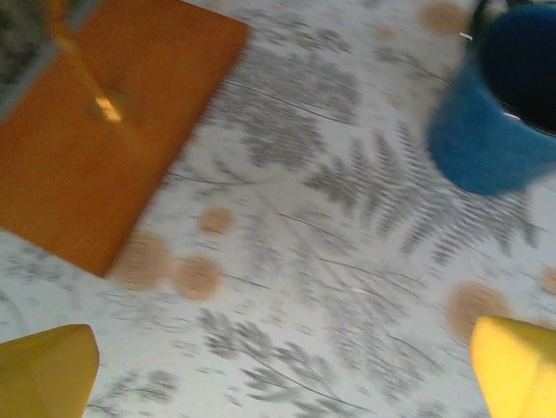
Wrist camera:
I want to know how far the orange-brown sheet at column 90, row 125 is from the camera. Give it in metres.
~0.261 m

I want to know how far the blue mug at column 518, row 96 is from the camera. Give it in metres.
~0.246 m

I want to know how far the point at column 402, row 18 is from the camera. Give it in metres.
~0.310 m

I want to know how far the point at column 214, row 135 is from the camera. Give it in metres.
~0.274 m

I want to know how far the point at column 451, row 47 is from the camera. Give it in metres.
~0.300 m

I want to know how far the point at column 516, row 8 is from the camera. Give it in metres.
~0.202 m

